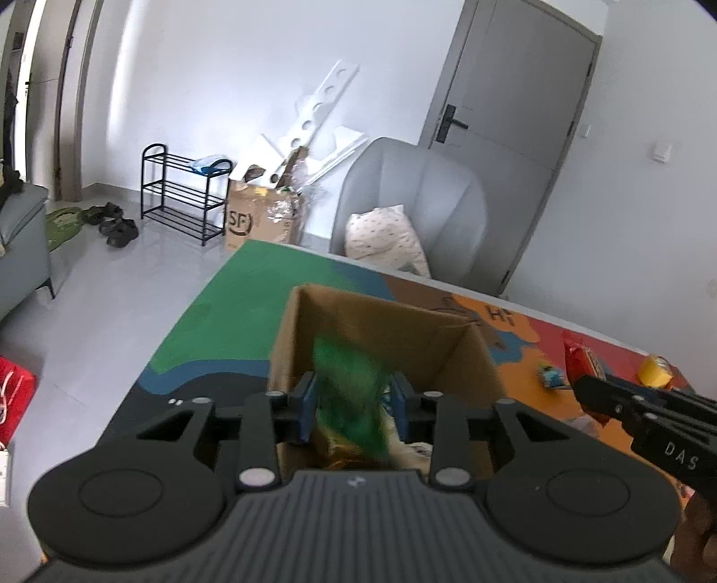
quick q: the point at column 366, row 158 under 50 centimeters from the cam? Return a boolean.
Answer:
false
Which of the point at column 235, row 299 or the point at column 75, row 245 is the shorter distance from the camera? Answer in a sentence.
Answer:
In this photo, of the point at column 235, row 299 and the point at column 75, row 245, the one closer to the camera is the point at column 235, row 299.
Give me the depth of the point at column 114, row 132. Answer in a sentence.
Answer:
The point at column 114, row 132 sits 175 centimeters from the camera.
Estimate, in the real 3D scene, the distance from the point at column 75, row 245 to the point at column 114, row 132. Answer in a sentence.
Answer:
The actual distance between the point at column 75, row 245 and the point at column 114, row 132 is close to 96 centimeters.
